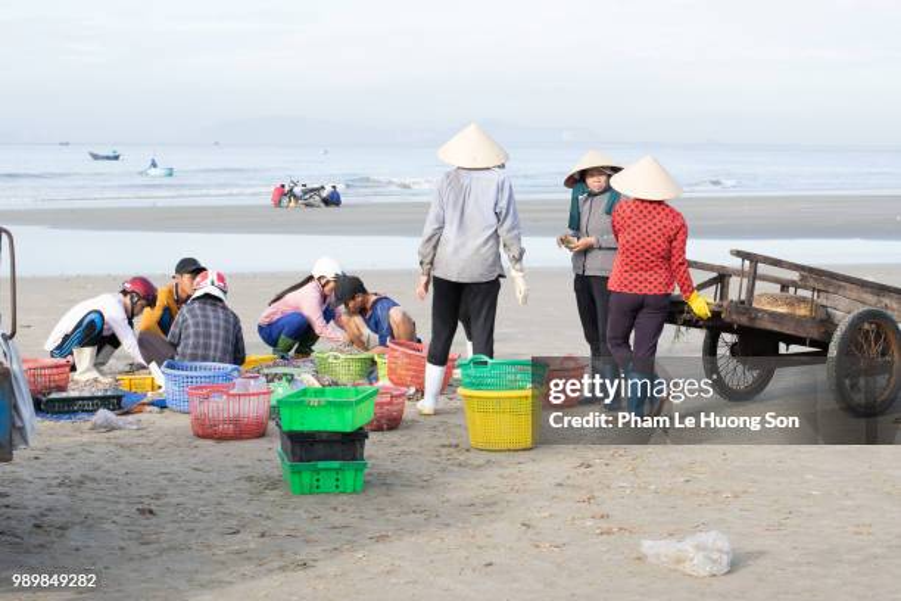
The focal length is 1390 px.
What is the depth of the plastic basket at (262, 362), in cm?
1157.0
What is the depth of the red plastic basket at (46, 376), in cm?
1043.0
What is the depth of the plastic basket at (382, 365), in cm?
1096.1
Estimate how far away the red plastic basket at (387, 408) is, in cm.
946.9
